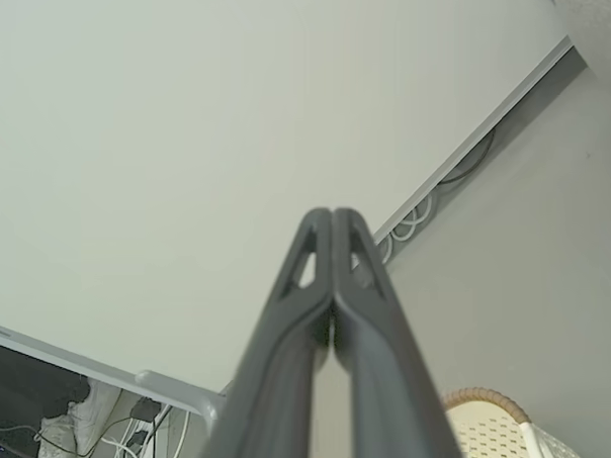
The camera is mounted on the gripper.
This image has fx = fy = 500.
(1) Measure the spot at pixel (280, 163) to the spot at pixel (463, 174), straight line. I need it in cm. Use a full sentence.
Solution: The actual distance between the spot at pixel (280, 163) and the spot at pixel (463, 174) is close to 32.0 centimeters.
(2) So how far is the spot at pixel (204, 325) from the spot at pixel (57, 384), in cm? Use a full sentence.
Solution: The actual distance between the spot at pixel (204, 325) and the spot at pixel (57, 384) is close to 123.5 centimeters.
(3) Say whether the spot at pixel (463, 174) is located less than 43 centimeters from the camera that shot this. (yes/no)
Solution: No
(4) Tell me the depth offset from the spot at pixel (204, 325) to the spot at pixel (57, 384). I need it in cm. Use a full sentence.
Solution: The distance from the camera to the spot at pixel (57, 384) exceeds that to the spot at pixel (204, 325) by 93.3 centimeters.
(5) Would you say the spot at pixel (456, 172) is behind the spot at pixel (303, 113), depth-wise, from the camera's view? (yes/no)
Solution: Yes
